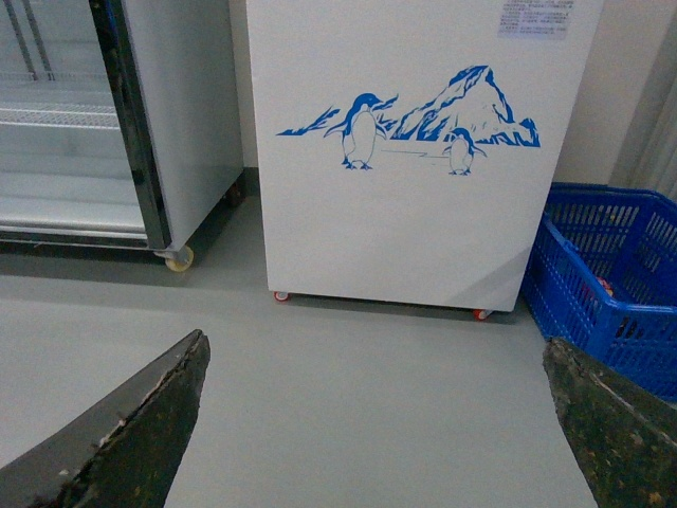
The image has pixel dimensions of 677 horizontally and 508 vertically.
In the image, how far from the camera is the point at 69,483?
57mm

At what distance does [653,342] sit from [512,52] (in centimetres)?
47.5

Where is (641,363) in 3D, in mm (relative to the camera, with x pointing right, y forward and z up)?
(470, 648, -161)

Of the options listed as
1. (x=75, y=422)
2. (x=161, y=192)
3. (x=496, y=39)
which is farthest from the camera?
(x=161, y=192)

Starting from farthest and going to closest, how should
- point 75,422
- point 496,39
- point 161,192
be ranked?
point 161,192
point 496,39
point 75,422

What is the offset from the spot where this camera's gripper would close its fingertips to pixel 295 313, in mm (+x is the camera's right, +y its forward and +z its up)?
(-94, 749, -87)

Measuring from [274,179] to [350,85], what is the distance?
203 millimetres

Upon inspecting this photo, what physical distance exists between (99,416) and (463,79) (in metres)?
0.653

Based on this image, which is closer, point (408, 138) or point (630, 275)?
point (408, 138)

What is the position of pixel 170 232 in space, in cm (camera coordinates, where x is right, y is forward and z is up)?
(-32.4, 81.4, 5.3)

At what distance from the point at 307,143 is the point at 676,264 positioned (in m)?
0.762

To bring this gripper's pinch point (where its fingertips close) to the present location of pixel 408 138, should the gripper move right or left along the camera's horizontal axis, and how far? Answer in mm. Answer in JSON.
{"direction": "right", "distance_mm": 102}

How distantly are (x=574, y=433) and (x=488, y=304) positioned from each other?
761 mm

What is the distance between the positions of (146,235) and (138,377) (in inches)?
32.17

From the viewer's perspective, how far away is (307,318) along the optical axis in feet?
2.766

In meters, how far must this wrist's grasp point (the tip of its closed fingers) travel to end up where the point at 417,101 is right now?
0.603

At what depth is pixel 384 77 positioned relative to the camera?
0.625m

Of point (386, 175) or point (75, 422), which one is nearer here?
point (75, 422)

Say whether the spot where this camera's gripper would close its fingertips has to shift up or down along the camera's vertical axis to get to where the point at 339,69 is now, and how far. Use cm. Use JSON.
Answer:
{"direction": "up", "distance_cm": 30.5}

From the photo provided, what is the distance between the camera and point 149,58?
695mm

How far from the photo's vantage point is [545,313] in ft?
2.586

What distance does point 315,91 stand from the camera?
2.121 ft

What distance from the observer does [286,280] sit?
0.837m

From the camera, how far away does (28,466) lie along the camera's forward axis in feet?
0.198

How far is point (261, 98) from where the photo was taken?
0.667m

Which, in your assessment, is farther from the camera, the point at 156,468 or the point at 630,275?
the point at 630,275

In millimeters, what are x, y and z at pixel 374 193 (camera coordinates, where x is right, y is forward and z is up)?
(62, 716, 113)
